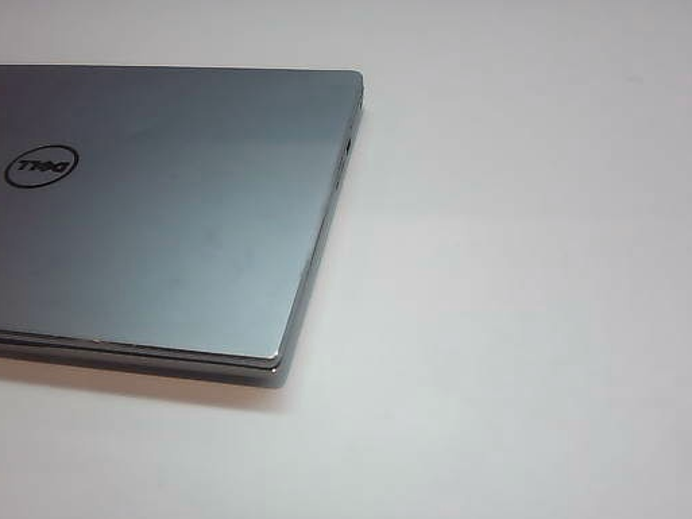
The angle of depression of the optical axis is 43°.
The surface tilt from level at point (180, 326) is 1°.
